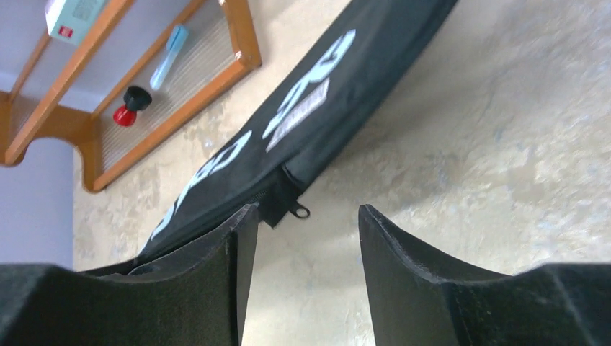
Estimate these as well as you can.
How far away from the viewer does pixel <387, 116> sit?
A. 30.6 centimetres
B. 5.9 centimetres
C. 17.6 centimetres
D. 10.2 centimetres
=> A
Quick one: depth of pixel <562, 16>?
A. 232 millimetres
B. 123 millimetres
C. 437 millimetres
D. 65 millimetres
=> A
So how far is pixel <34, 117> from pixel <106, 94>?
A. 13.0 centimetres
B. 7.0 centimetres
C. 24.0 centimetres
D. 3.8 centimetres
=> C
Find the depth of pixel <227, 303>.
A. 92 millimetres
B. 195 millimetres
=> A
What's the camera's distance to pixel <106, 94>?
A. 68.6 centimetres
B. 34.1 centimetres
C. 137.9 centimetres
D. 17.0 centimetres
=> A
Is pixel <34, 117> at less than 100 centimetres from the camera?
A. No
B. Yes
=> B
